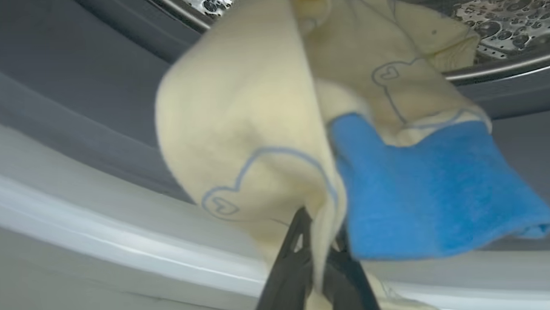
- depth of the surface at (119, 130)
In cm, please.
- 10.8 cm.
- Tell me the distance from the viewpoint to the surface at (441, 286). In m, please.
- 0.154 m.
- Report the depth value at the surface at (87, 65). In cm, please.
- 11.2 cm.
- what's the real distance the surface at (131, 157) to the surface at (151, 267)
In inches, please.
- 4.1 in.
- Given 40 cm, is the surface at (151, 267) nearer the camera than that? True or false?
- True.
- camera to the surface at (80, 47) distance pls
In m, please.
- 0.115 m.
